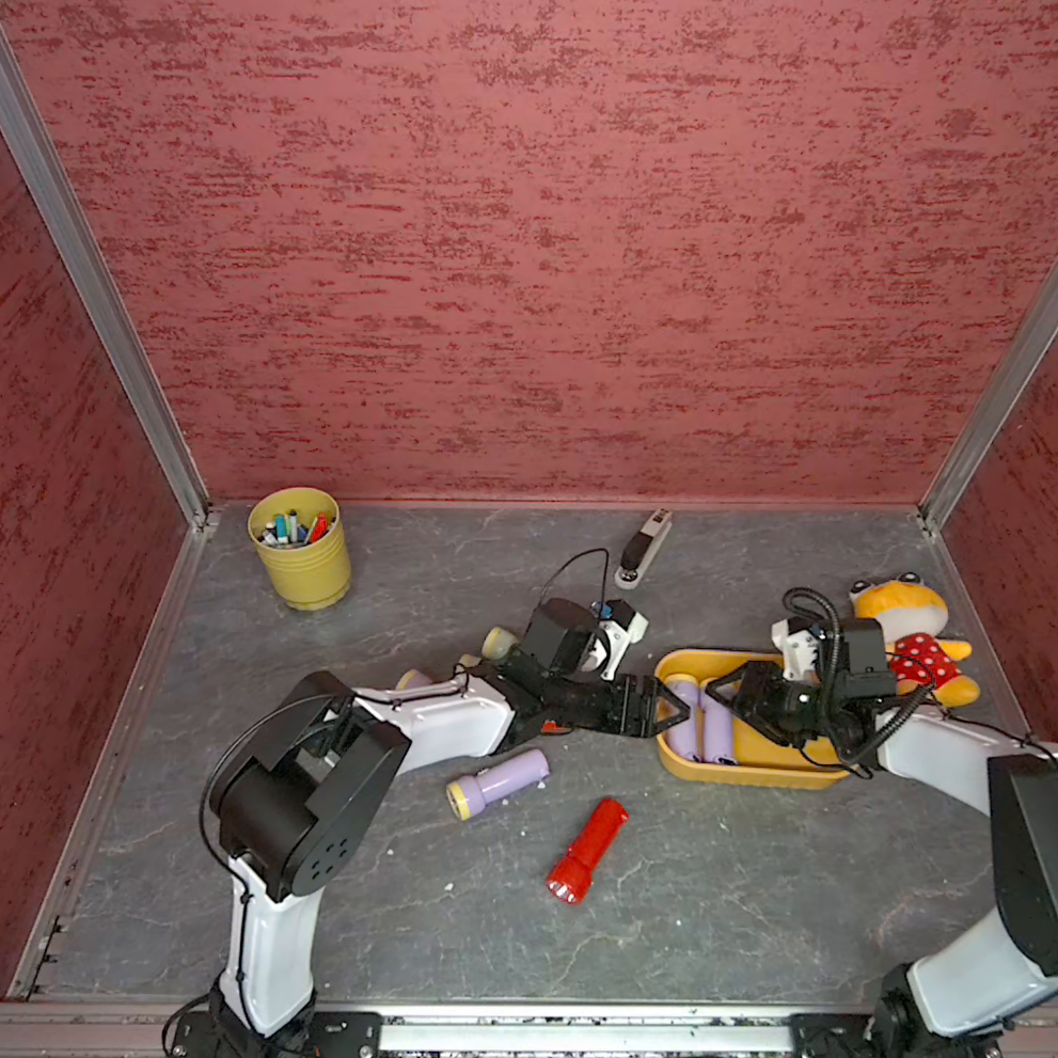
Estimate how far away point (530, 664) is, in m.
0.764
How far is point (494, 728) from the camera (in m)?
0.684
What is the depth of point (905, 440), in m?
1.172
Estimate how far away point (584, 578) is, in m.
1.144
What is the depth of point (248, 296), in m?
0.986
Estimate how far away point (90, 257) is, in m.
0.925
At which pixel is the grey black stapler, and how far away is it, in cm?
(635, 554), 111.5 cm
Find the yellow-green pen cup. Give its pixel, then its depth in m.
(297, 531), 1.065 m
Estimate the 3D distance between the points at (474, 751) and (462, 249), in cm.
60.4
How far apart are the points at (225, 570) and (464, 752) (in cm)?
65.3
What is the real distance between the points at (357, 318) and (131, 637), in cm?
54.8
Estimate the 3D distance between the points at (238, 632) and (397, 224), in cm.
57.8
